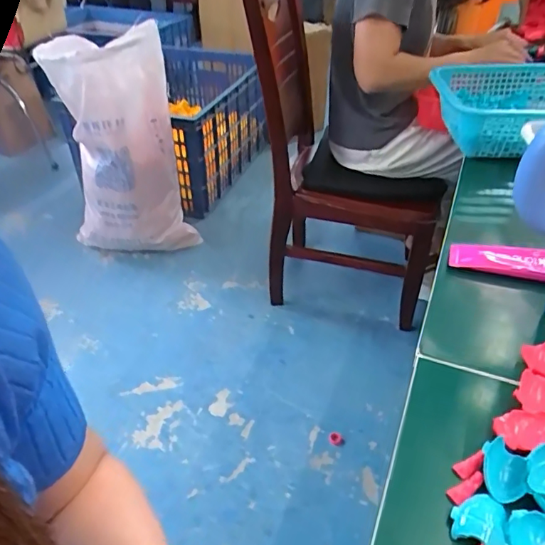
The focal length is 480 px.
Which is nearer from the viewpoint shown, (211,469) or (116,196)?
(211,469)

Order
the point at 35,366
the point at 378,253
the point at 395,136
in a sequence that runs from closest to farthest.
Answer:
the point at 35,366 → the point at 395,136 → the point at 378,253

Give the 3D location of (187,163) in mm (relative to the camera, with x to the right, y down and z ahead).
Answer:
(-335, -427, 1893)

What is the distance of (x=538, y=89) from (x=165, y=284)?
1297mm

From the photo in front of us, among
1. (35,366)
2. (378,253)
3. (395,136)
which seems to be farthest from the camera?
(378,253)

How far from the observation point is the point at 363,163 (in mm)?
1302

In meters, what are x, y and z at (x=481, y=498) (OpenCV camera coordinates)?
(0.149, 0.161, 0.343)

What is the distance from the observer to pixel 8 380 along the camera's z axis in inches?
8.60

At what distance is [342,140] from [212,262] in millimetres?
763

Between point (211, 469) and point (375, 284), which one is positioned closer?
point (211, 469)

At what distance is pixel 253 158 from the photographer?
98.01 inches

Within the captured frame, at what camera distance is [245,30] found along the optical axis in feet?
7.073

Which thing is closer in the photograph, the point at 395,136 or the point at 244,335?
the point at 395,136

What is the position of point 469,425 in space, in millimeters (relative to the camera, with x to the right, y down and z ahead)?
(249, 193, 610)

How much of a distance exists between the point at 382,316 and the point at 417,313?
0.267 meters

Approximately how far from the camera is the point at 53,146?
8.596 ft

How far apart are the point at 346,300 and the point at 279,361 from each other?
0.310 metres

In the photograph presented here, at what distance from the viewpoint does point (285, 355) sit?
144.5 cm

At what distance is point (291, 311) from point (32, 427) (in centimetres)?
139.6

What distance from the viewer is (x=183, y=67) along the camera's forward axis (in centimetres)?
270.8

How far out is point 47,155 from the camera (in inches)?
102.14

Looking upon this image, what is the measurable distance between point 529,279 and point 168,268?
1422mm

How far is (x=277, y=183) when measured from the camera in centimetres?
137.3
